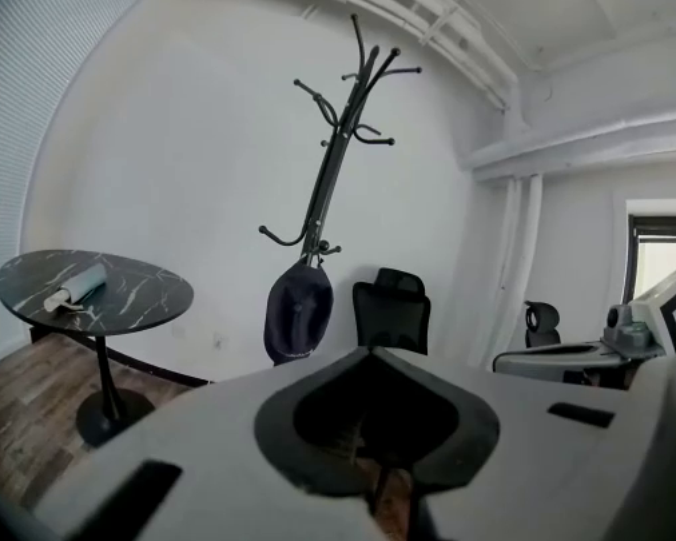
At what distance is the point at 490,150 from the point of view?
1087 millimetres

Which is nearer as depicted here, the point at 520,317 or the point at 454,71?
the point at 520,317

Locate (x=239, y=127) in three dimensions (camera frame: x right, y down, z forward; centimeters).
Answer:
(-56.7, -76.4, 91.7)

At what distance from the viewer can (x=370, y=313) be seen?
1.12 m

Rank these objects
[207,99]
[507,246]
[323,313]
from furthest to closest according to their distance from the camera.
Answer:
1. [507,246]
2. [207,99]
3. [323,313]

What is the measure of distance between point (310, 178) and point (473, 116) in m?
1.69

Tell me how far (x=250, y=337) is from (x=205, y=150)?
3.467ft

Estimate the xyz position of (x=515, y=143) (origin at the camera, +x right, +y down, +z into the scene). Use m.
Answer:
(1.183, -0.853, 0.890)

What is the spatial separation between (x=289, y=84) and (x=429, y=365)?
1475 millimetres

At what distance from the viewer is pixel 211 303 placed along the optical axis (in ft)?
3.43

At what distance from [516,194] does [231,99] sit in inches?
80.64

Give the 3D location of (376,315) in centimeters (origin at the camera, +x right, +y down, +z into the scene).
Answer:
(21.1, 26.0, 112.1)

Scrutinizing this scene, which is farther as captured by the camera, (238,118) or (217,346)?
(217,346)

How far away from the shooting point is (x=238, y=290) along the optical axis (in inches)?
42.27

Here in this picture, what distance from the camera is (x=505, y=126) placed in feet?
3.70

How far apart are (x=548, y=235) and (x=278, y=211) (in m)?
1.84

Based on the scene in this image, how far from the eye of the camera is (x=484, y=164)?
1269 mm

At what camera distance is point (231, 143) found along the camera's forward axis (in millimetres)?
924

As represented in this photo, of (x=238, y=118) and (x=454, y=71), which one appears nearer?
(x=238, y=118)

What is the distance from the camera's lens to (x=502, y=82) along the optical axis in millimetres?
942

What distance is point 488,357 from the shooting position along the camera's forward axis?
1169mm

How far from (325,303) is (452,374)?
375 millimetres

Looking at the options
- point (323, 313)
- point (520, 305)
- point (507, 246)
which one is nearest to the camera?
point (323, 313)
